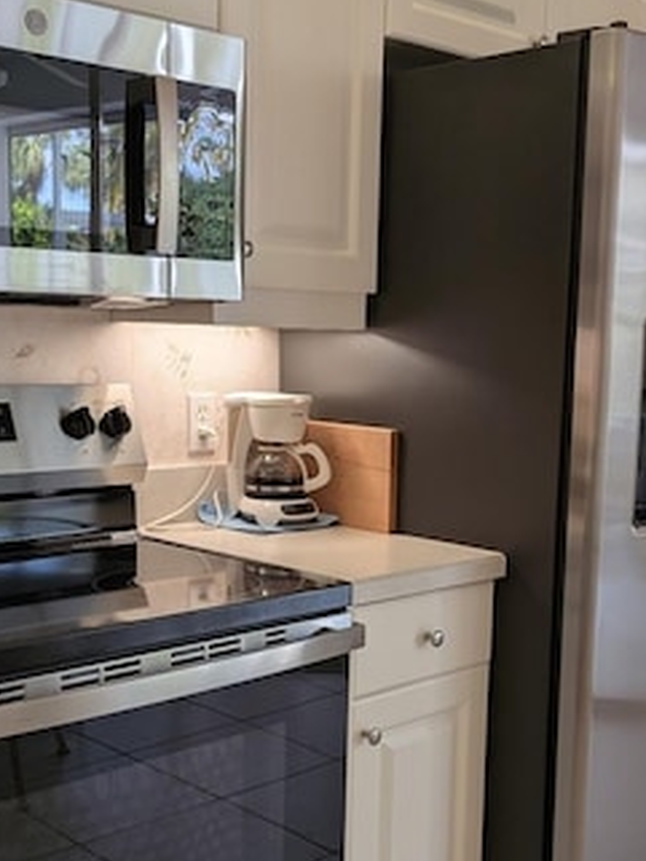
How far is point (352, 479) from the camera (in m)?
2.404
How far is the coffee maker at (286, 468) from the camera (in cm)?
238.3
